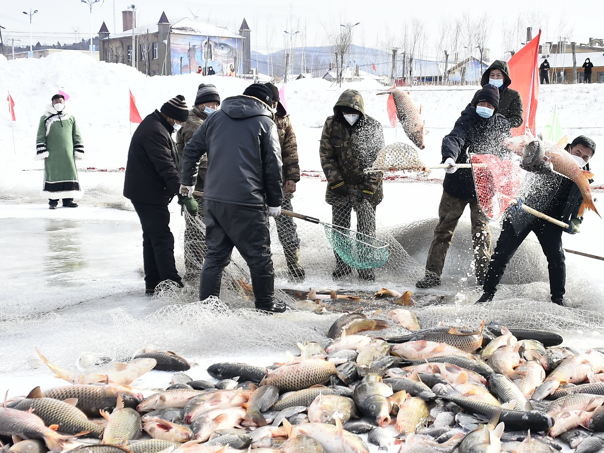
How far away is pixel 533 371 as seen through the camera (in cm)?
442

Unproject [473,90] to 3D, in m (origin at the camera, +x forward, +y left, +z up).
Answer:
(37.53, -9.29, 7.35)

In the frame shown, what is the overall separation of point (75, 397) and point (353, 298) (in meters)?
3.39

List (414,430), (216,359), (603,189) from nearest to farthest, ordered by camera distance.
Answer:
(414,430) → (216,359) → (603,189)

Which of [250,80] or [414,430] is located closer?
[414,430]

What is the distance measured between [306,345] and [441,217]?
2902mm

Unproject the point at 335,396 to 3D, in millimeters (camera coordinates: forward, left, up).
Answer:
(3997, -197, -984)

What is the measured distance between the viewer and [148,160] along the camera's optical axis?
714 cm

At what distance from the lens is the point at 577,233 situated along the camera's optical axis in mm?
8016

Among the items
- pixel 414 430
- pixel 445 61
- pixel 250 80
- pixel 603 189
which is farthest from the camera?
pixel 445 61

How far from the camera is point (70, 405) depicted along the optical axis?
3.97 meters

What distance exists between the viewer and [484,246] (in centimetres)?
733

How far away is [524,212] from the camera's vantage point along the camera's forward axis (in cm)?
633

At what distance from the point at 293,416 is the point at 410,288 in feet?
12.6

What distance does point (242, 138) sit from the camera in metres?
6.34

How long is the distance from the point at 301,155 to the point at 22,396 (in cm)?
2080

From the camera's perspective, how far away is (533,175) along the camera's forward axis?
6.44 m

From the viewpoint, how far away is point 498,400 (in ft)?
13.2

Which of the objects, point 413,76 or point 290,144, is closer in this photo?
point 290,144

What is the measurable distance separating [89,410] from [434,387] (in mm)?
2009

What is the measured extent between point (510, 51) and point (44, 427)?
195 feet

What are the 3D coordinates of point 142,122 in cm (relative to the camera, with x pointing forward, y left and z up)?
(708, 150, 98)

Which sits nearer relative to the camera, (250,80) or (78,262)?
(78,262)
